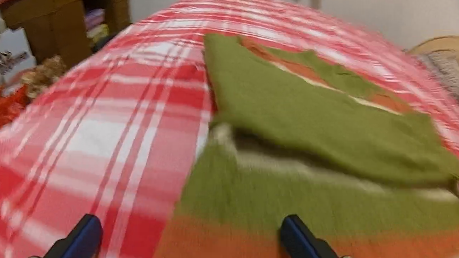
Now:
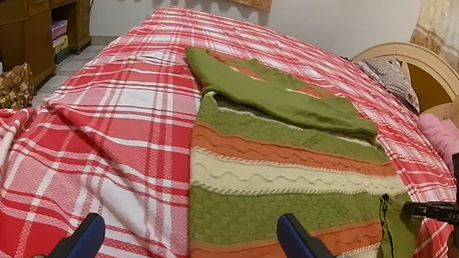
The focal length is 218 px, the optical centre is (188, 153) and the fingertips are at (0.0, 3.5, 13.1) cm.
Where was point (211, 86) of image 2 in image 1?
[230, 113]
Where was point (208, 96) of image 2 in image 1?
[217, 140]
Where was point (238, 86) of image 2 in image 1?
[282, 109]
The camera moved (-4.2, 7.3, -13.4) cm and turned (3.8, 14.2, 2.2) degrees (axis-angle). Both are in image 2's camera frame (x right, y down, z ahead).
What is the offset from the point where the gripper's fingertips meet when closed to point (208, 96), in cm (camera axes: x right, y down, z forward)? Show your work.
In image 1: (217, 140)
Lens distortion: small
Without the rotation = (217, 140) rotated by (-3.8, -14.2, -2.2) degrees = (162, 154)
Disparity in y = 154 − 96 = 58 px
Pixels from centre = 154 − 153 = 1 px
Depth = (focal length × move down − pixels from centre × move ahead) / disparity = (218 × 7.3 − 1 × (-13.4)) / 58 = (1591.4 − (-13.4)) / 58 = 1604.8 / 58 = 27.7 cm
Right of the camera ≈ 2.6 cm
Down from the camera ≈ -7.5 cm
From the fingertips = (right, down, depth) − fingertips = (2.6, -7.5, 27.7) − (0.0, 3.5, 13.1) = (2.6, -11.0, 14.6) cm
Would closing now pinch that exact spot? no
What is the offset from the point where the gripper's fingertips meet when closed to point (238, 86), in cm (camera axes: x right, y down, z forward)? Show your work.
In image 1: (282, 109)
Lens distortion: small
Without the rotation = (282, 109) rotated by (-3.8, -14.2, -2.2) degrees = (221, 124)
Disparity in y = 124 − 86 = 38 px
Pixels from centre = 124 − 153 = -29 px
Depth = (focal length × move down − pixels from centre × move ahead) / disparity = (218 × 7.3 − (-29) × (-13.4)) / 38 = (1591.4 − 388.6) / 38 = 1202.8 / 38 = 31.7 cm
Right of the camera ≈ 7.7 cm
Down from the camera ≈ -10.4 cm
From the fingertips = (right, down, depth) − fingertips = (7.7, -10.4, 31.7) − (0.0, 3.5, 13.1) = (7.7, -13.9, 18.6) cm
Would closing now pinch that exact spot? no
